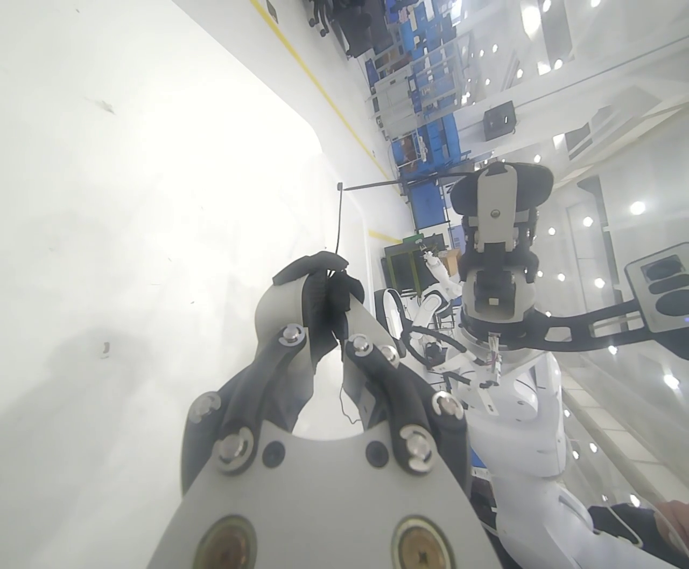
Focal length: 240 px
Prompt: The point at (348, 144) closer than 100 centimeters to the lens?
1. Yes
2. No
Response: 2

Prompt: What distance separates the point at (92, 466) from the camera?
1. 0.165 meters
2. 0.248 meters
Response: 1

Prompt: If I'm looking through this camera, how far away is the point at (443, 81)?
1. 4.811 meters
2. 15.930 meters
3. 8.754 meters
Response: 1

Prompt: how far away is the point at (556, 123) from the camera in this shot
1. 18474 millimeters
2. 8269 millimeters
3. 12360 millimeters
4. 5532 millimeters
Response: 4

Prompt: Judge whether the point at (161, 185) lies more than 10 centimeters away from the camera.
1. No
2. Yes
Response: 2

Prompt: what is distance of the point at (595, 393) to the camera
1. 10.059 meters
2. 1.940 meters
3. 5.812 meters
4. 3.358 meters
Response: 3

